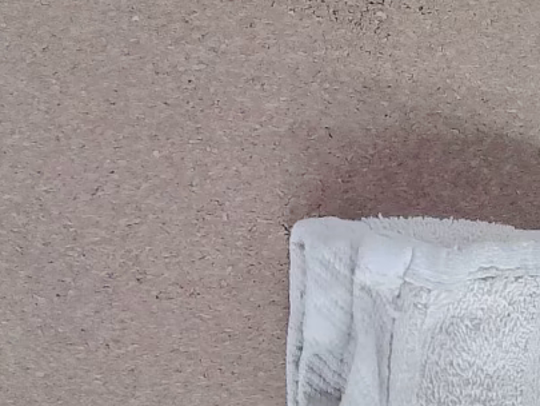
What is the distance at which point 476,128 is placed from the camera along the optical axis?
0.21 metres

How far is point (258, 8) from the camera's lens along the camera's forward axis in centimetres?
20.3

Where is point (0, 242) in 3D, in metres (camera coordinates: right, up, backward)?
(-0.078, -0.011, -0.201)

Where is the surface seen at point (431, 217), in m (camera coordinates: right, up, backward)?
(0.047, -0.004, -0.213)

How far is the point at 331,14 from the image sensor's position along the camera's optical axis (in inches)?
8.06

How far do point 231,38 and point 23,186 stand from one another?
0.07m

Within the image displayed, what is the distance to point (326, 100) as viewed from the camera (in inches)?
8.13

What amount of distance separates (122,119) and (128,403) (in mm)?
83

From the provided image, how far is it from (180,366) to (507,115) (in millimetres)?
123

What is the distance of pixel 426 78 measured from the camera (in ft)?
0.69

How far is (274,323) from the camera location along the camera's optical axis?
0.21 metres

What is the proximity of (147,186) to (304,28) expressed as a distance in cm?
6.3

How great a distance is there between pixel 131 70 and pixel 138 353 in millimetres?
81

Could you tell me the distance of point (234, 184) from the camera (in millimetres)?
206

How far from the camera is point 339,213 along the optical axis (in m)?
0.21

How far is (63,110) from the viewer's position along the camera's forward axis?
20.0 cm

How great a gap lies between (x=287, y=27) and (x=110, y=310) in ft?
0.31

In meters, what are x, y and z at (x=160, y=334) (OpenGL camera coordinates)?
(-0.031, -0.037, -0.207)
